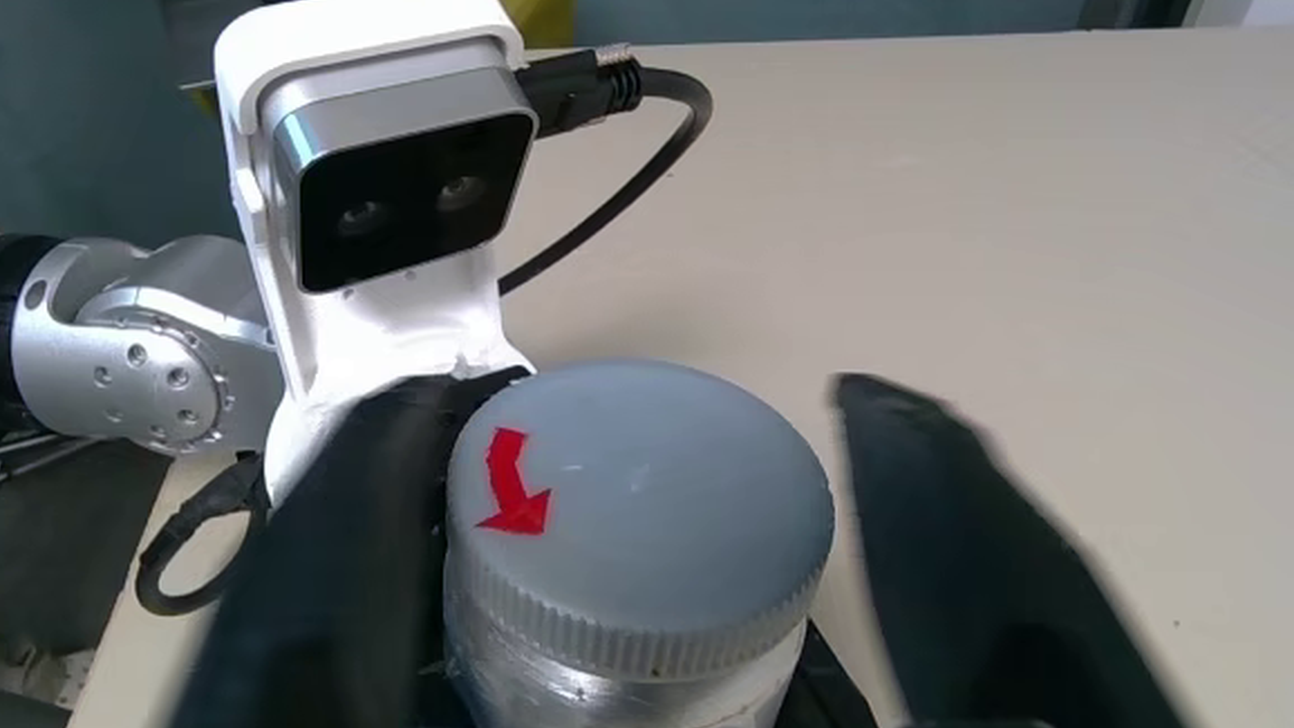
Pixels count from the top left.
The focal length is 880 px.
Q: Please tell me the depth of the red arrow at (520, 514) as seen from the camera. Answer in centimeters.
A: The distance from the camera to the red arrow at (520, 514) is 10.5 cm.
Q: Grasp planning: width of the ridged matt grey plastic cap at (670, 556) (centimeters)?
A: In reality, the ridged matt grey plastic cap at (670, 556) is 4.7 cm wide.
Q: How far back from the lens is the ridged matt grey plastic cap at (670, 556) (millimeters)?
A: Seen from the camera, the ridged matt grey plastic cap at (670, 556) lies at a depth of 101 mm.
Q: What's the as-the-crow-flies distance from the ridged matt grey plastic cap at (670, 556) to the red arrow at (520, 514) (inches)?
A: The actual distance between the ridged matt grey plastic cap at (670, 556) and the red arrow at (520, 514) is close to 0.7 in.
